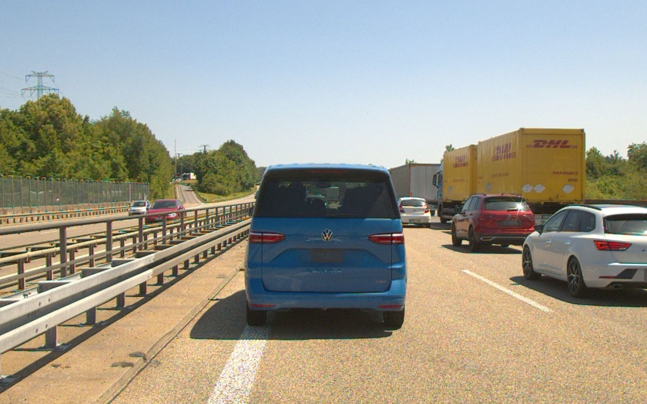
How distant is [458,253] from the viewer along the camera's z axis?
69.4ft

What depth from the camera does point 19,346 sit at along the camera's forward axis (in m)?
5.53

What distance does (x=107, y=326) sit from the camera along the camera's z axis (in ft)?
28.5

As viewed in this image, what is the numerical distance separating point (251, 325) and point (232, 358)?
1805 millimetres

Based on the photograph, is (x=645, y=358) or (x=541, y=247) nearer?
(x=645, y=358)

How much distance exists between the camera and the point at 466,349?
797cm

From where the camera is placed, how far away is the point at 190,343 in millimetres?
8200

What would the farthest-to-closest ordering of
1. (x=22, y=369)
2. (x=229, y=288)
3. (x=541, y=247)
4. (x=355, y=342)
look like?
1. (x=541, y=247)
2. (x=229, y=288)
3. (x=355, y=342)
4. (x=22, y=369)

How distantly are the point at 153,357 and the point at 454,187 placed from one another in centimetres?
3630

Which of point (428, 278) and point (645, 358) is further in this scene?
point (428, 278)

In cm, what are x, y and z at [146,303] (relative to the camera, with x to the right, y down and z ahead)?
(-236, 130, 1060)

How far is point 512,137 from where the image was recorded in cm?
3055

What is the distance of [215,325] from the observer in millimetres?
9449

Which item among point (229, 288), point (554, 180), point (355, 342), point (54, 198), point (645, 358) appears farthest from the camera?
point (54, 198)

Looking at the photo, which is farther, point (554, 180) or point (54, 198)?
point (54, 198)

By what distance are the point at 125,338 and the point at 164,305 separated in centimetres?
229

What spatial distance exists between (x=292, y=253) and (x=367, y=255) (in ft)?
2.76

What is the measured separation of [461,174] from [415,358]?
111 feet

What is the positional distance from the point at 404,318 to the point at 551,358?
1.88 metres

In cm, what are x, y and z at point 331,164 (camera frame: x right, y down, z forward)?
(9, -43, 935)

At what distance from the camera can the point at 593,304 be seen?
11499mm

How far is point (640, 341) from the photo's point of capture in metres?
8.48

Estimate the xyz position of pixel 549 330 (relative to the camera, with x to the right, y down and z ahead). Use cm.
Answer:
(264, 143, 918)
